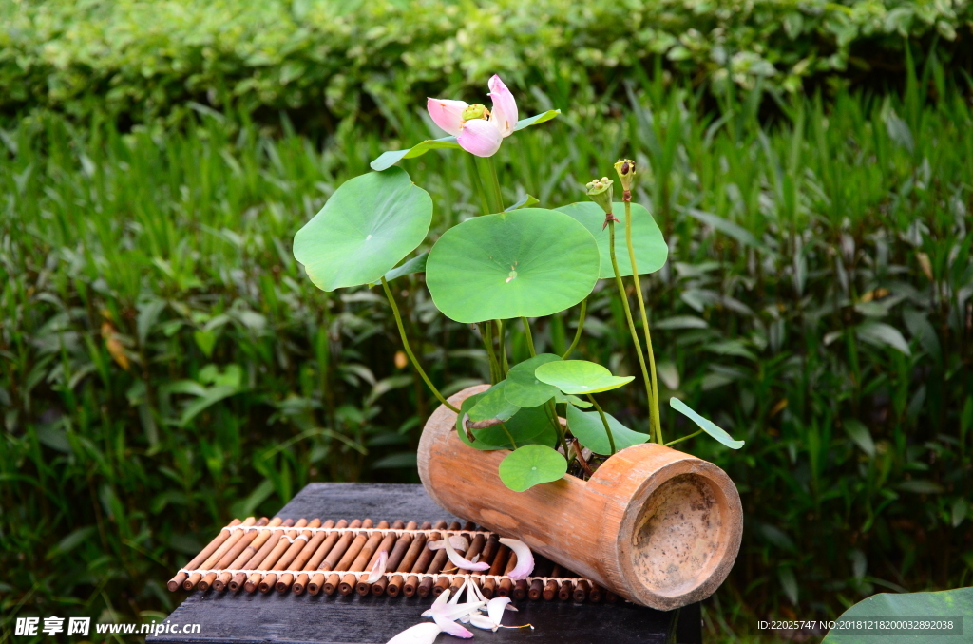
### What's the camera depth reading for the green lotus leaf seen at (446, 143)?
744 mm

### Which of the two, the bamboo slat mat or the bamboo tube planter, is further from the camera?
the bamboo slat mat

### Where along the depth axis is the bamboo stick seen at (334, 558), counting from the camera?
815 mm

